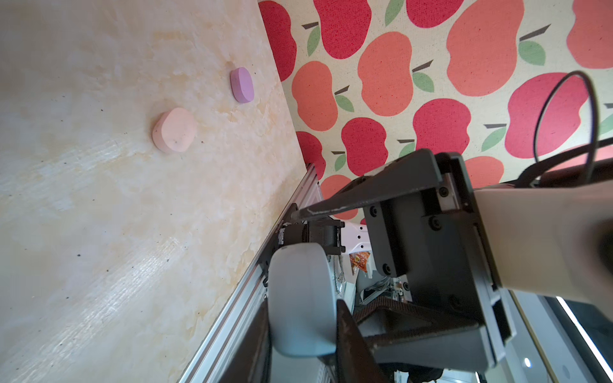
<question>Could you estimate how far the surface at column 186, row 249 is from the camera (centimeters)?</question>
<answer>29.6</answer>
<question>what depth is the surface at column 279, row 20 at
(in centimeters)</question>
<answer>58.4</answer>
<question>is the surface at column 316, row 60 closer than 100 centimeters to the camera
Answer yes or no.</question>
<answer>yes</answer>
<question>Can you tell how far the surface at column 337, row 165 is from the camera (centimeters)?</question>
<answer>73.3</answer>
